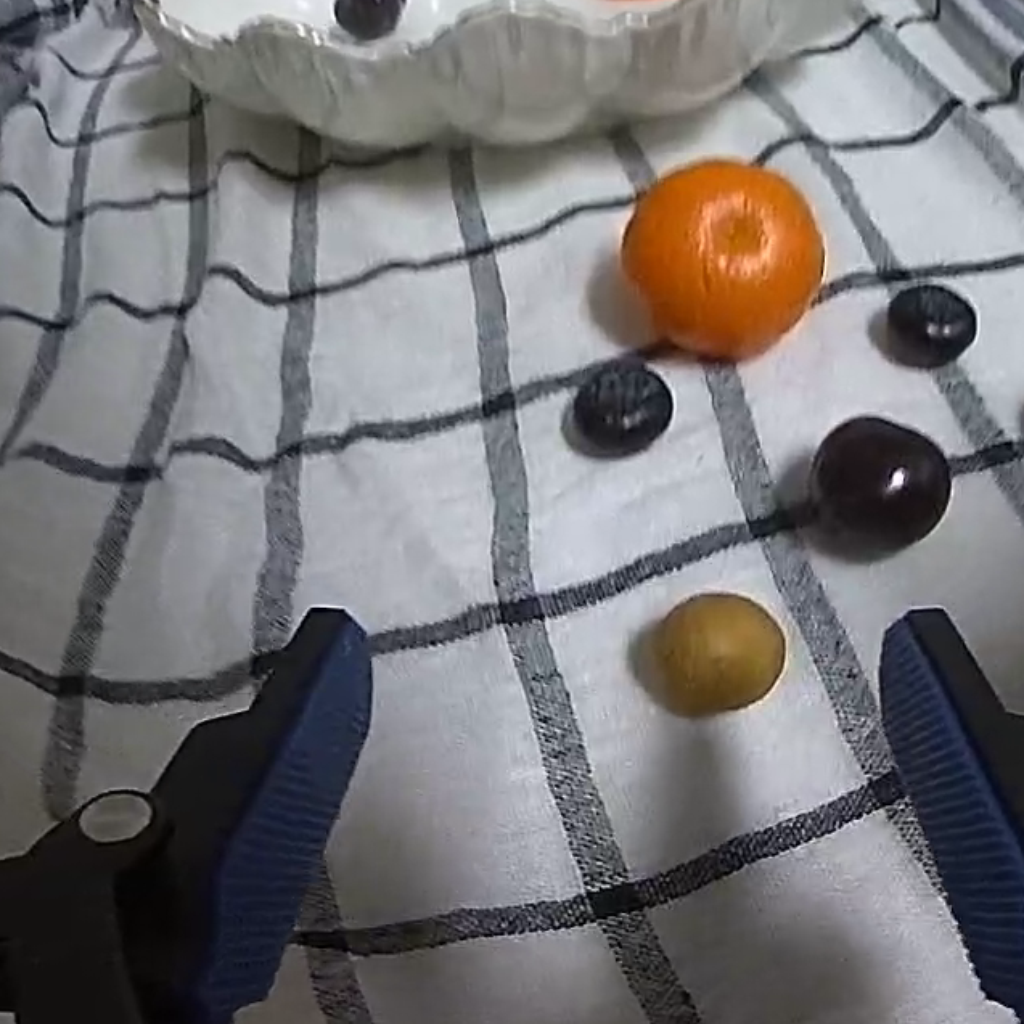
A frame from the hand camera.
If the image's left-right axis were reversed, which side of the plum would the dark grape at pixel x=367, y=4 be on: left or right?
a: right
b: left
a
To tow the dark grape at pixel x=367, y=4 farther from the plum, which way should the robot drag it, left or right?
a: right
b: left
b
